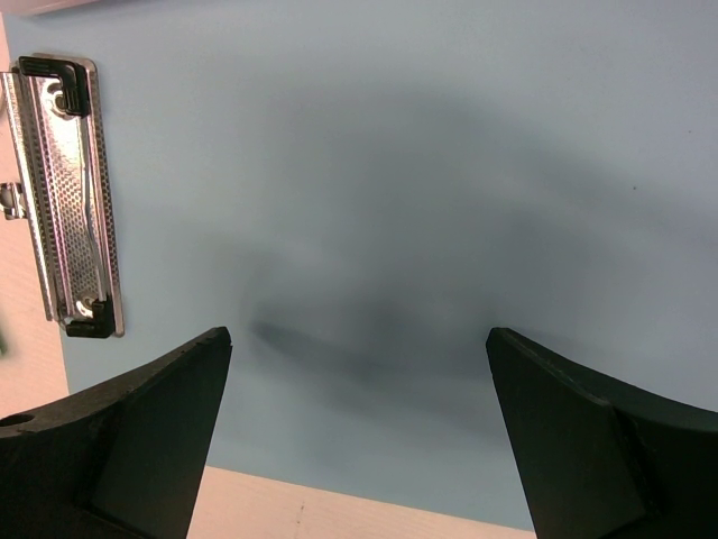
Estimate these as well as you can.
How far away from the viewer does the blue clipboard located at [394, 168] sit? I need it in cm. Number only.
13.7

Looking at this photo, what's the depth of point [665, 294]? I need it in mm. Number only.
139

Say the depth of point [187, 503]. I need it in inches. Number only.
4.5

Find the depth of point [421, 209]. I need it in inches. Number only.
5.5

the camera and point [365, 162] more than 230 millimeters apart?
no

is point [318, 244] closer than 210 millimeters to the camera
yes

